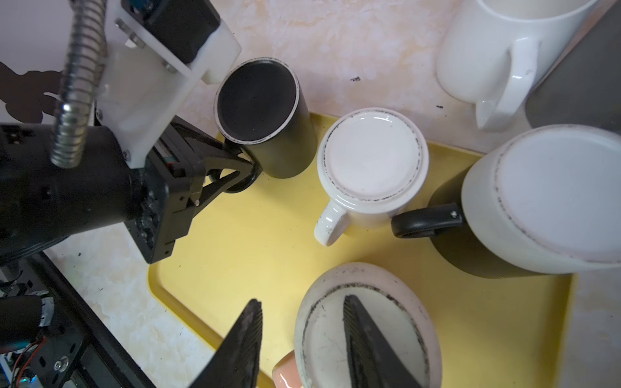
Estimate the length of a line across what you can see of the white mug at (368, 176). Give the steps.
Real size ≈ 7.6 cm
Endpoints: (318, 175), (424, 179)
Apparent size = √((424 − 318)² + (179 − 175)²) = 106 px
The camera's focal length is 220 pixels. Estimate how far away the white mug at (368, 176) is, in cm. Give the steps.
Depth = focal length × real size / apparent size = 220 × 7.6 / 106 = 15.8 cm
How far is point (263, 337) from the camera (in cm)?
22.3
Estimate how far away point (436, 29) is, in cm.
27.4
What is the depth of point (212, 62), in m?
0.122
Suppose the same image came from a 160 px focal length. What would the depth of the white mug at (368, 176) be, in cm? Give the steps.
Depth = focal length × real size / apparent size = 160 × 7.6 / 106 = 11.5 cm
